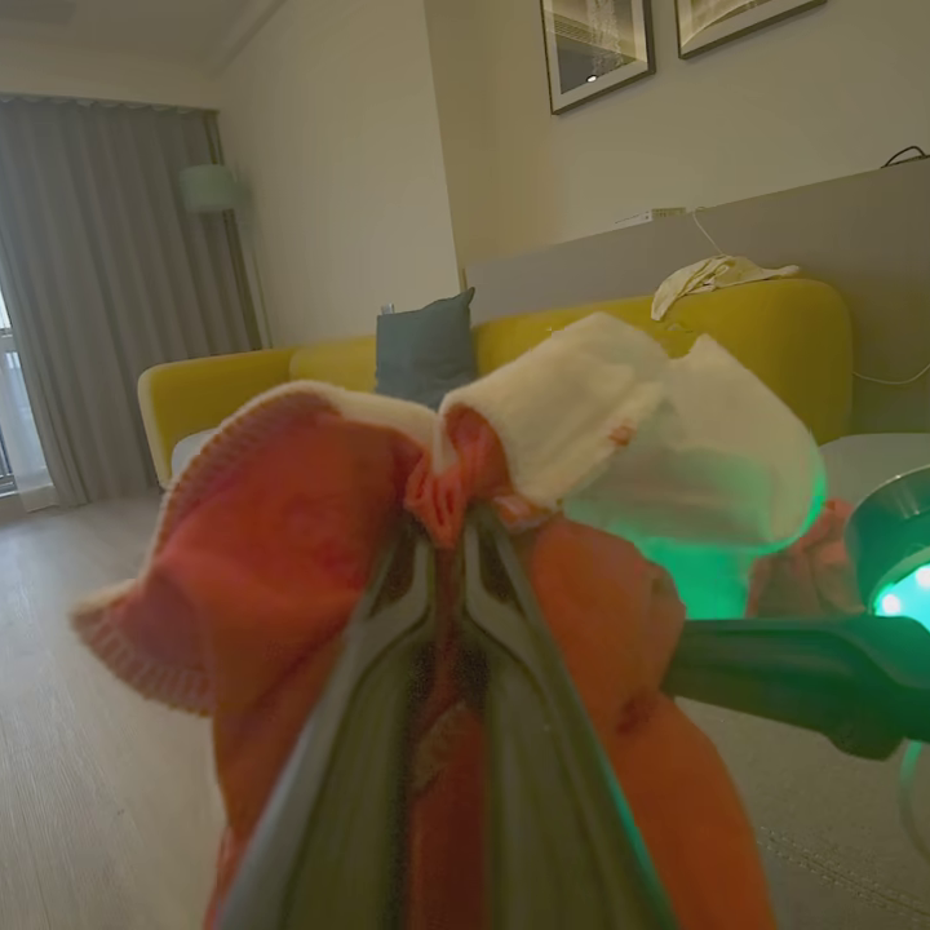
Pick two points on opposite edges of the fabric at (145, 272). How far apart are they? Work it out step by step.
Actual size ≈ 120.5 cm
Edges: (4, 305), (237, 251)
Apparent size = √((237 − 4)² + (305 − 251)²) = 239 px
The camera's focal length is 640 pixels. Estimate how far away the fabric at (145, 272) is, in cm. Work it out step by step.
Distance from the camera = focal length × actual size ÷ apparent size = 640 × 120.5 ÷ 239 = 322.7 cm
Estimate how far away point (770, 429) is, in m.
0.134
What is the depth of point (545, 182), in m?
2.400
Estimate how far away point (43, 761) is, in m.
1.125
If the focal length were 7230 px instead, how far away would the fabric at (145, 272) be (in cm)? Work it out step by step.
Distance from the camera = focal length × actual size ÷ apparent size = 7230 × 120.5 ÷ 239 = 3645.3 cm
